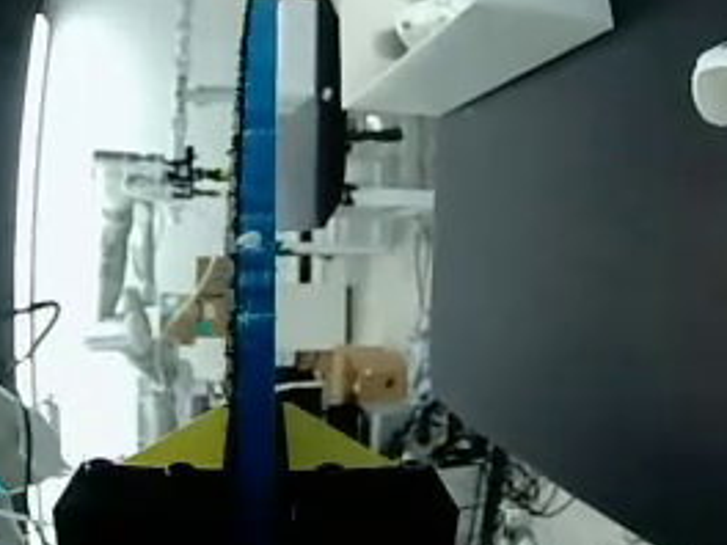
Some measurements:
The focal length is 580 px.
Tell me the distance from the viewpoint to the insole located at (257, 265). Answer in millimeters. -> 95 mm
How far is pixel (571, 538) from where the picture was taken (millimeters)? -> 1564 mm
Can you tell how much farther the camera is from pixel (304, 174) than from pixel (656, 452) (millimeters)? -> 1325 mm
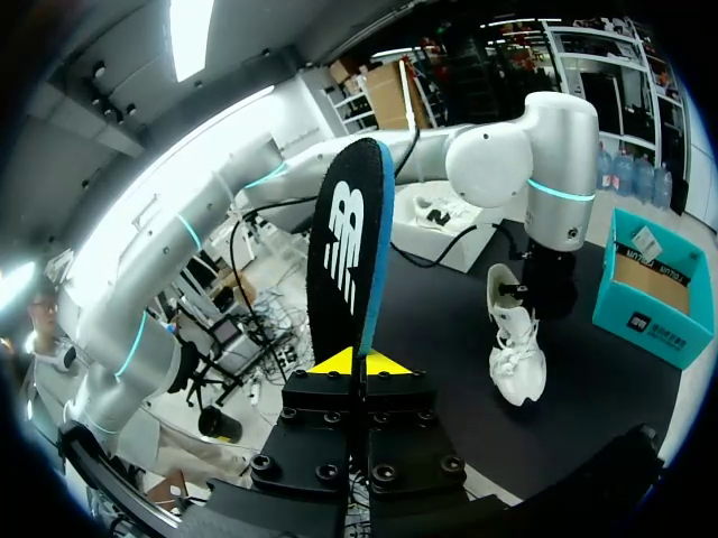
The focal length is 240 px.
Tell me the distance from the viewpoint to pixel (247, 340). Answer in millimeters. -> 1686 mm
How far is pixel (221, 399) from where the picture was taken (millimeters)? -> 1586 mm
Can you tell how much farther the camera is from pixel (238, 99) than from pixel (509, 328) (millimeters)? -> 2969 mm
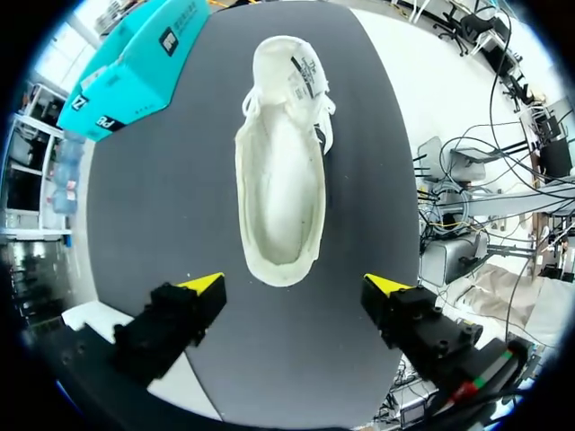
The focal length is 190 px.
Tell me the distance from the viewpoint to pixel (158, 221). Answer in millimeters. -> 247 mm
How far is pixel (382, 139) from where the picture was taken (millimeters)? -> 248 mm
Can you tell how much farther the camera is from pixel (334, 127) than from pixel (236, 142) (millimeters)? -> 111 mm
